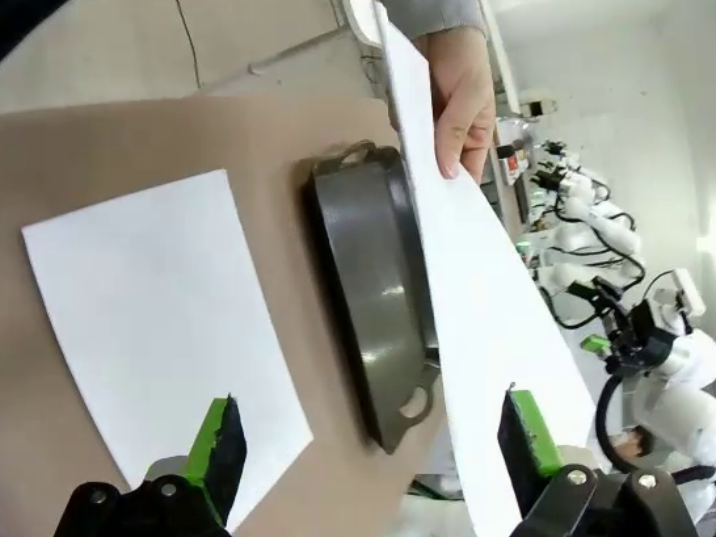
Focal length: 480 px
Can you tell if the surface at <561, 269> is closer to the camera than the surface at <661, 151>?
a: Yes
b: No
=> a
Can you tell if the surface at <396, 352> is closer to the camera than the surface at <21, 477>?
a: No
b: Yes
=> a
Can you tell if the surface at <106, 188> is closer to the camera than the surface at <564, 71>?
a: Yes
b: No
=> a
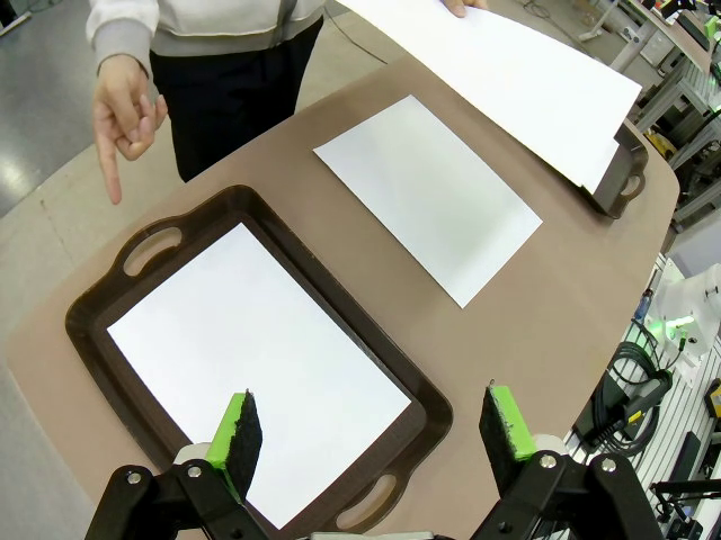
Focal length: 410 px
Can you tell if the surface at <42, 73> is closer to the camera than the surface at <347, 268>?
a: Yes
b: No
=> b
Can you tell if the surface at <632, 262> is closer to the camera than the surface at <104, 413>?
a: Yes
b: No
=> b
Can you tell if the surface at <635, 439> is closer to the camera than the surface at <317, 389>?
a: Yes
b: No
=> b
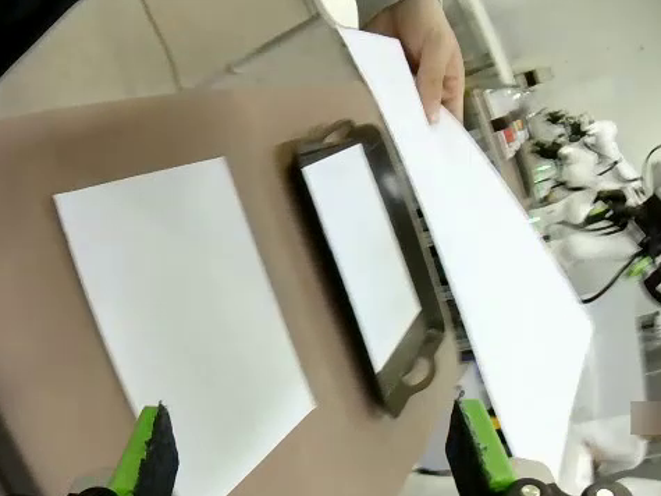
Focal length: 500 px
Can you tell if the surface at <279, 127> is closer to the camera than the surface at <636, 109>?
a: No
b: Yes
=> b
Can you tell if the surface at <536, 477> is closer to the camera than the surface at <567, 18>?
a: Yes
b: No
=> a
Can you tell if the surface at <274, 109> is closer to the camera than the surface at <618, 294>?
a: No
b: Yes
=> b
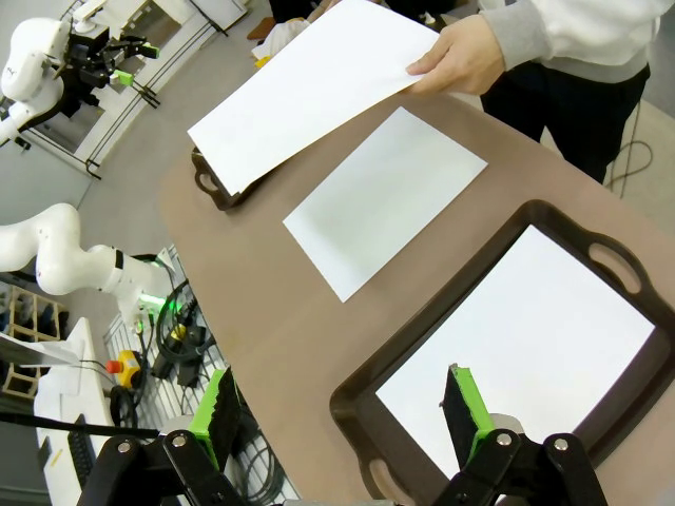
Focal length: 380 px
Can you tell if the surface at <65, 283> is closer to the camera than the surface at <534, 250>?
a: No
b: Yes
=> a
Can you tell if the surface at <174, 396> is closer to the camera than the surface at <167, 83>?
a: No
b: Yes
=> b
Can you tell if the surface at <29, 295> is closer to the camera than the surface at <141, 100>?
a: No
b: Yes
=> b
